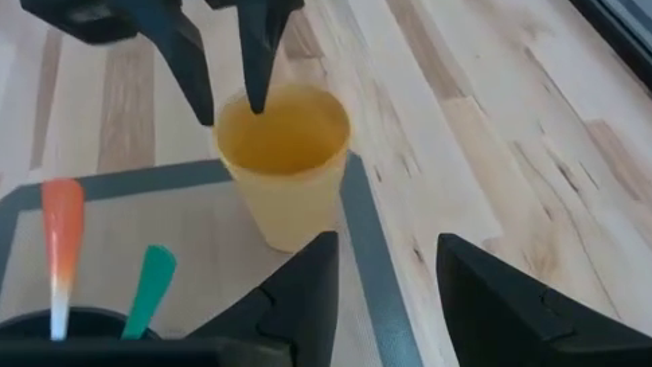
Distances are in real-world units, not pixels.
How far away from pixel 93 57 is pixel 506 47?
0.43 meters

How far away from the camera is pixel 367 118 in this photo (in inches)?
15.84

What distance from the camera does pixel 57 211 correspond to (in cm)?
21.9

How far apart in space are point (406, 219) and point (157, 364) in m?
0.32

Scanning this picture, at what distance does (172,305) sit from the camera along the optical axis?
11.96 inches

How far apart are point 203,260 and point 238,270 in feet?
0.09

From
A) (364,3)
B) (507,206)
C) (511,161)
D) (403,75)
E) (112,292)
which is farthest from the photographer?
(364,3)

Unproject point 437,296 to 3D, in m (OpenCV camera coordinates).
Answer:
(0.080, 0.080, 0.308)

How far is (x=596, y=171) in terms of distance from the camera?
37.1cm

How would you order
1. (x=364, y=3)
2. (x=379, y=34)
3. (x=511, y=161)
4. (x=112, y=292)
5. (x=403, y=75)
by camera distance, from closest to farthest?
(x=112, y=292), (x=511, y=161), (x=403, y=75), (x=379, y=34), (x=364, y=3)

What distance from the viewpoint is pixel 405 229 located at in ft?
1.11

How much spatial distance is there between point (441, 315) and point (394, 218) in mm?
81

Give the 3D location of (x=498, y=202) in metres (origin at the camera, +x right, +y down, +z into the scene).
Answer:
(0.142, 0.015, 0.352)

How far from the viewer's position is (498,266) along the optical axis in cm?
8.2

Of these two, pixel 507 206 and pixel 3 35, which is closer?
pixel 507 206

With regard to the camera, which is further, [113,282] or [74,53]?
[74,53]

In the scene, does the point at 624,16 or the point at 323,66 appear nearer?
the point at 323,66

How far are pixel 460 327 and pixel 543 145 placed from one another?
0.35m

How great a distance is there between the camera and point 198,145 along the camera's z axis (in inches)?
15.06

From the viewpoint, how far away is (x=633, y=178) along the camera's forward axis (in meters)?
0.37

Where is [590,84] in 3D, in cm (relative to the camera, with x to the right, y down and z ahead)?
(27.5, -10.3, 43.4)

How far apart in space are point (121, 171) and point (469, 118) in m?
0.31

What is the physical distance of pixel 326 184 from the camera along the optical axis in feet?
0.86
